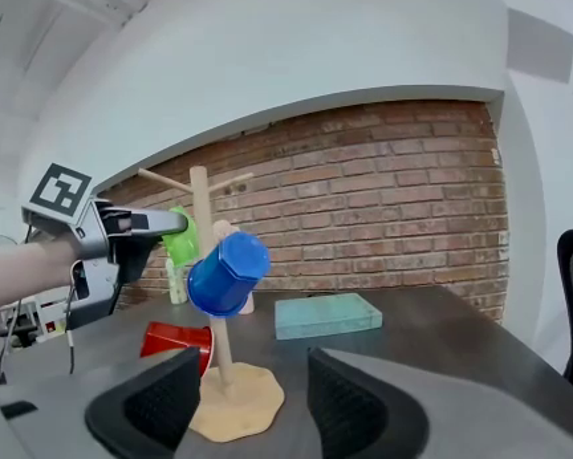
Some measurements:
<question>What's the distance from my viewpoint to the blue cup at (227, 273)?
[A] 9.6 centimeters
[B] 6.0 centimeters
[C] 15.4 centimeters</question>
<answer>[C]</answer>
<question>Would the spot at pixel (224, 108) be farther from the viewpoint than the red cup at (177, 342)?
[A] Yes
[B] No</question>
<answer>[A]</answer>
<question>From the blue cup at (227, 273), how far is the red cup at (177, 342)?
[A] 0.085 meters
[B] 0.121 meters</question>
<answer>[B]</answer>
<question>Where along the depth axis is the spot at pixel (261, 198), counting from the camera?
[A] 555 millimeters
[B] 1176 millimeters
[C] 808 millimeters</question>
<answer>[C]</answer>
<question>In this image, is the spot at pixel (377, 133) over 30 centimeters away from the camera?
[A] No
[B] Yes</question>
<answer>[B]</answer>
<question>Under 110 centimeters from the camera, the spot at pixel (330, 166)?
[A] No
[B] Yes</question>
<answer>[B]</answer>
